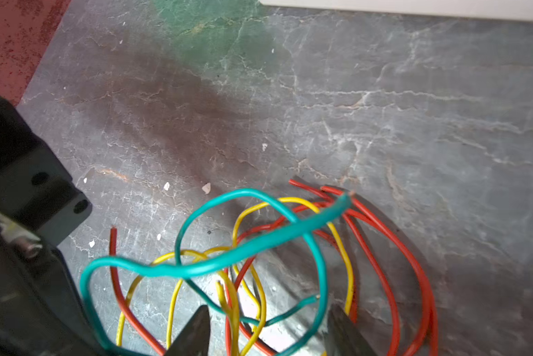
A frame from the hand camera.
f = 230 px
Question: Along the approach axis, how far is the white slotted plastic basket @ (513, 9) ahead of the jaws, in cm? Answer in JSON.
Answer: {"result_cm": 8}

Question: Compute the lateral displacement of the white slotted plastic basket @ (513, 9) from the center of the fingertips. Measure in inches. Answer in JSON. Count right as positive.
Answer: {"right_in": 5}

